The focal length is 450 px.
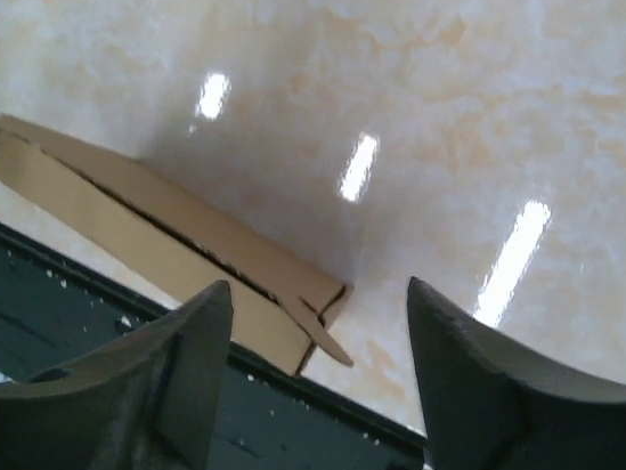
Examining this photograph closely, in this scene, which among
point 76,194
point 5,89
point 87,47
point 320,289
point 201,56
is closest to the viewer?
point 76,194

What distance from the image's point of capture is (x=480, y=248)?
1.018 feet

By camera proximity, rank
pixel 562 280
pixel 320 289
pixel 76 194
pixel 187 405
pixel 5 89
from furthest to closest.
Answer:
pixel 5 89, pixel 562 280, pixel 320 289, pixel 76 194, pixel 187 405

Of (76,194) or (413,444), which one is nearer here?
(76,194)

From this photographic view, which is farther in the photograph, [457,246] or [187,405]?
[457,246]

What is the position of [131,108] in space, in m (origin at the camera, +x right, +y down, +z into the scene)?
(-0.145, -0.101, 0.361)

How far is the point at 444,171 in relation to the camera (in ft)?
1.014

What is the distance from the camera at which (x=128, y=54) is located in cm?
35.5

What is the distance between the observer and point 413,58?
11.93 inches

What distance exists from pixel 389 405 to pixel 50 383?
31.3 centimetres

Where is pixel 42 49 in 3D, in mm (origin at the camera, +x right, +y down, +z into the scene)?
(-224, -154, 373)

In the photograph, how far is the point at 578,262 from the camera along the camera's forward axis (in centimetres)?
29.6

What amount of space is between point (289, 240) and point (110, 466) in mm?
280

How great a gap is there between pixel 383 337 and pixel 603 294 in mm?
155

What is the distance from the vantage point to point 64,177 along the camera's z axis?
224mm

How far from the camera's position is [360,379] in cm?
34.7

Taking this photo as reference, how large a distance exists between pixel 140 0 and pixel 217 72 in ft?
0.278

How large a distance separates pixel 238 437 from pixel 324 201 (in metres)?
0.210

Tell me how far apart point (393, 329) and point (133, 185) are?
20.5 centimetres

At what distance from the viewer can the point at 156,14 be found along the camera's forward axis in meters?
0.344

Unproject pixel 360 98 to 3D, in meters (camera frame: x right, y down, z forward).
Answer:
(0.034, -0.097, 0.316)

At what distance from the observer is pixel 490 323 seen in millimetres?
316

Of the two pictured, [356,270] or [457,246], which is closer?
[457,246]
